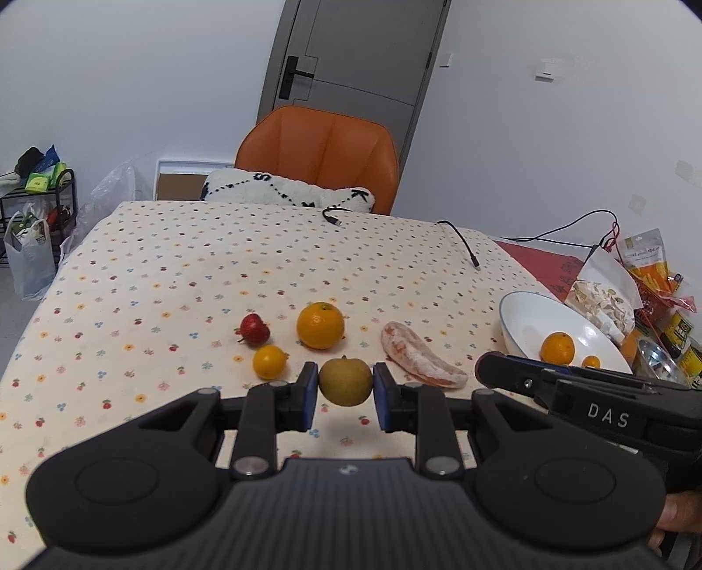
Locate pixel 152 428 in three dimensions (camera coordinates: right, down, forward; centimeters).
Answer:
(-5.3, 3.7, 7.2)

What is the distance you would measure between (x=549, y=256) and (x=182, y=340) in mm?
832

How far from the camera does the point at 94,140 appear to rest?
3.789 feet

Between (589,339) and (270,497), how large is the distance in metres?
0.450

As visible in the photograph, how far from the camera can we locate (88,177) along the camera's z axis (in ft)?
4.078

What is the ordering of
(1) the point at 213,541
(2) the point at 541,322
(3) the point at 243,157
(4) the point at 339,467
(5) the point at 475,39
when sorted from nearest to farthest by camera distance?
1. (1) the point at 213,541
2. (4) the point at 339,467
3. (2) the point at 541,322
4. (3) the point at 243,157
5. (5) the point at 475,39

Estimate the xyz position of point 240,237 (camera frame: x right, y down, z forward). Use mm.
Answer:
(-138, -71, 400)

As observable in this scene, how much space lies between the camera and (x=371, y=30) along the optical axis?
1306 millimetres

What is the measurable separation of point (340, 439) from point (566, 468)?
0.555 ft

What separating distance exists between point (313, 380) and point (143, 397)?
13.9 centimetres

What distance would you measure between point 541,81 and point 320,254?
1.204 m

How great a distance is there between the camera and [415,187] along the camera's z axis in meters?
1.751

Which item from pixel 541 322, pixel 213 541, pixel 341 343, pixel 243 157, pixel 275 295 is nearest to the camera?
pixel 213 541

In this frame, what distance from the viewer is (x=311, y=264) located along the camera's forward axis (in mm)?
384

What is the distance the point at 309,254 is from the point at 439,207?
1.323 m

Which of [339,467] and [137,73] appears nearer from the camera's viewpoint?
[339,467]

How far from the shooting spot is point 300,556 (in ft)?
0.121

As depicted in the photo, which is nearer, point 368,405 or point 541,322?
point 368,405

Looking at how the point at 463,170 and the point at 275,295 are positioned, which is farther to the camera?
the point at 463,170

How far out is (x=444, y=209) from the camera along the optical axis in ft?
5.015

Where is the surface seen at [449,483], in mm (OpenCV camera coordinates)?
(20, 37, 53)

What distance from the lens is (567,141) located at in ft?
2.822

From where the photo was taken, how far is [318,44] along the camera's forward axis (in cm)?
129.2
